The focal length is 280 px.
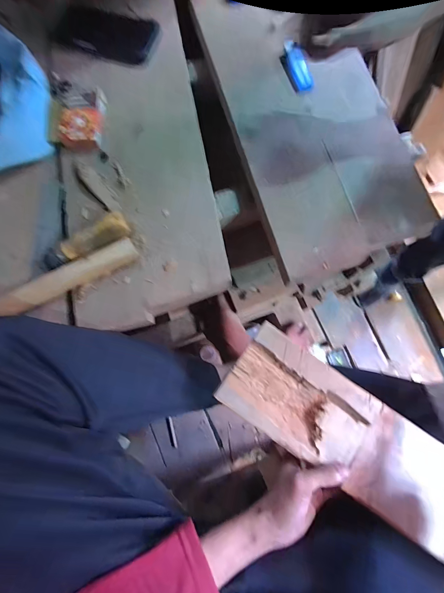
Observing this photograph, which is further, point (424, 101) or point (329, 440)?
point (424, 101)

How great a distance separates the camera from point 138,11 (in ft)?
1.521

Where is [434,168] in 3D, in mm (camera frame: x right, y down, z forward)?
(818, -491, 1120)

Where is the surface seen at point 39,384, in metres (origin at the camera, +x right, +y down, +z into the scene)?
(-0.172, 0.083, 0.262)

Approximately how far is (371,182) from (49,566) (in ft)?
1.914

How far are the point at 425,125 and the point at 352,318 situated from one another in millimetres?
615

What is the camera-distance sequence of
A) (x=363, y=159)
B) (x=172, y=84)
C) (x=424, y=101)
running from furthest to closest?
(x=424, y=101)
(x=172, y=84)
(x=363, y=159)

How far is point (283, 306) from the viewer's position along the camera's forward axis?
0.835 m

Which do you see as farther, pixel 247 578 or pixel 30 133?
pixel 30 133

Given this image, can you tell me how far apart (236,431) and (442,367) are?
75.3 cm

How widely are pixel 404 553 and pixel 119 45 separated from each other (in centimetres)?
82.4

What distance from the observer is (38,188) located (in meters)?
0.412

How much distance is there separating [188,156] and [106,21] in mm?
277

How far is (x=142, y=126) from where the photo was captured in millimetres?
431

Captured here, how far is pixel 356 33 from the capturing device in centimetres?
30.2

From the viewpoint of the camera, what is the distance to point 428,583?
341 millimetres

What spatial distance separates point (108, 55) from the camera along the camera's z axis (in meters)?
0.458

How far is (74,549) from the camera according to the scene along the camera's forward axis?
285mm

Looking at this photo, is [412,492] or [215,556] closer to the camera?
[215,556]

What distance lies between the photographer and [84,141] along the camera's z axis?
0.411 meters

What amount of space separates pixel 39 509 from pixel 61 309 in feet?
0.743

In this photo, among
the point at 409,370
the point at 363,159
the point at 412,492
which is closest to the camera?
the point at 412,492

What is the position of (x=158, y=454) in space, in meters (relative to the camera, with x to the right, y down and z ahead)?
(-0.219, 0.547, 0.962)
